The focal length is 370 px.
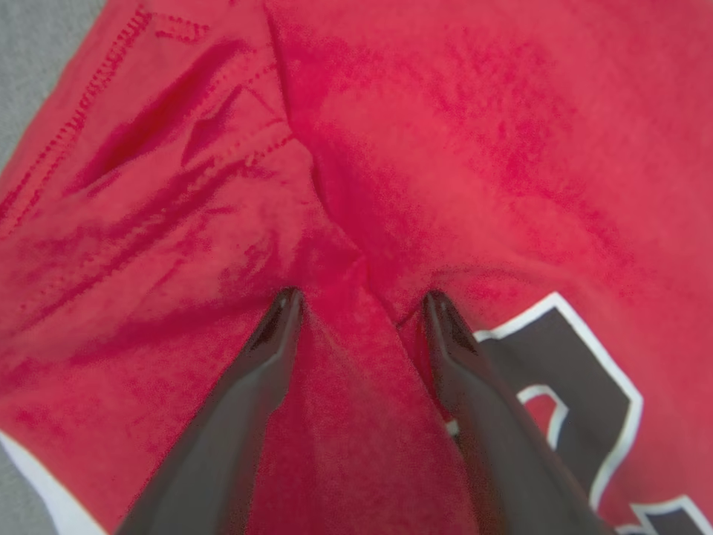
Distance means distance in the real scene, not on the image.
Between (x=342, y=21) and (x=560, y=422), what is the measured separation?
12.5cm

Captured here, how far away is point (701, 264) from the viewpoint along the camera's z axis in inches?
3.83

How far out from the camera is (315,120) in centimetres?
10.0

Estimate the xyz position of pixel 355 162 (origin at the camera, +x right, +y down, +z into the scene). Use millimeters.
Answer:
(0, -28, 98)

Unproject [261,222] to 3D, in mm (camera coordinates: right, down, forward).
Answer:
(-26, -12, 98)

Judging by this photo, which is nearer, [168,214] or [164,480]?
[164,480]

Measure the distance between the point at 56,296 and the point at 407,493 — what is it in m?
0.11

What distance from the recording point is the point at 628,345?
96mm

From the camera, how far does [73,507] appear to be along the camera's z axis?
0.10 meters

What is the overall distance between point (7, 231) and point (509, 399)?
14.1cm

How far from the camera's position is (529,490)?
0.06 meters

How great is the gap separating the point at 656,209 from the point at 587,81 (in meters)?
0.04

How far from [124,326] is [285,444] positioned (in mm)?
56

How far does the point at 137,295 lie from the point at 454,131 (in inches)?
3.86

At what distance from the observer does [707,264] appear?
0.10m

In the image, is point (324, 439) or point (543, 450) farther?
point (324, 439)

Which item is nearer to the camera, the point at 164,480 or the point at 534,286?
the point at 164,480

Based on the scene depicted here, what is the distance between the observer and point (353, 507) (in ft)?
0.33

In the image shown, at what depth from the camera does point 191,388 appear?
0.334 ft

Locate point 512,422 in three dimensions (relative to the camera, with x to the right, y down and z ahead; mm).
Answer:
(28, 28, 67)

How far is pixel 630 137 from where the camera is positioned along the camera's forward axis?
97 millimetres
